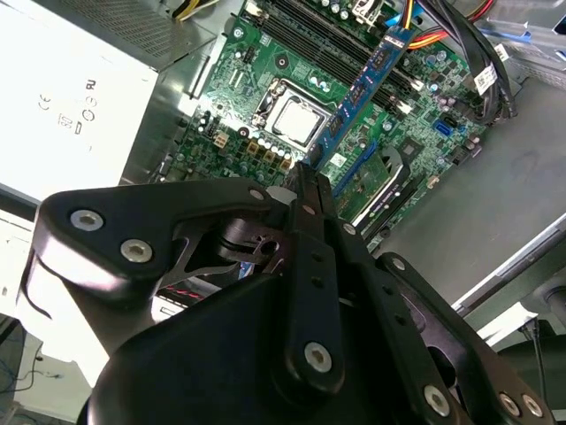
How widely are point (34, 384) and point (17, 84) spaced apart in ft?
7.627

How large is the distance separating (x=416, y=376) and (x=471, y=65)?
9.09 inches

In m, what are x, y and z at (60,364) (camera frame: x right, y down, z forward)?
(-1.145, 0.799, 1.791)

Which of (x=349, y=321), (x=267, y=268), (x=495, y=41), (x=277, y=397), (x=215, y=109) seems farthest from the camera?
(x=215, y=109)

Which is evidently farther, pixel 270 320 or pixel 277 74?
pixel 277 74

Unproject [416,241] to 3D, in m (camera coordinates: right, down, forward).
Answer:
(0.135, 0.031, 0.348)

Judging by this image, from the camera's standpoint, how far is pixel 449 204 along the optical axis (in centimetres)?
32.7

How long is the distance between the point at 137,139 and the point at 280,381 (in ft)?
0.586

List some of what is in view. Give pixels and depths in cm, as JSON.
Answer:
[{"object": "processor", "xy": [297, 119], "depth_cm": 32.3}]

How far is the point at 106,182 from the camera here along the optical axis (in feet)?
0.695

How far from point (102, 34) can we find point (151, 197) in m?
0.132

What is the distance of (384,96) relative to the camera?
1.016ft

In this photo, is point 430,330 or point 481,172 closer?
point 430,330

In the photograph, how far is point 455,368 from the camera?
3.81 inches

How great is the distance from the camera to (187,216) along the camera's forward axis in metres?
0.092

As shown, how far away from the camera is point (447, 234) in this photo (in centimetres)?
31.2

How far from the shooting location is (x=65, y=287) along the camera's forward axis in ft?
0.232

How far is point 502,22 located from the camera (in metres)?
0.214
